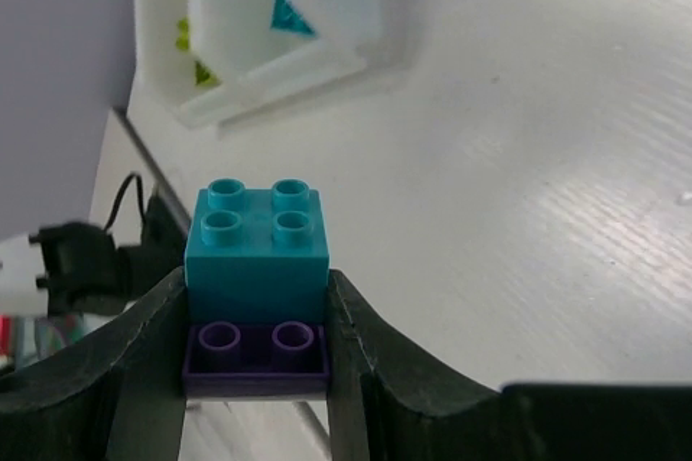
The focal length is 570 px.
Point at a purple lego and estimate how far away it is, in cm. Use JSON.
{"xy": [234, 362], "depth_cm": 12.0}
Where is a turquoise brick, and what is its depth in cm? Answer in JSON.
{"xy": [257, 255], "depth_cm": 12.2}
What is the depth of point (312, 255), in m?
0.12
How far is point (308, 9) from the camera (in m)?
0.33
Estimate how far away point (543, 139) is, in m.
0.28
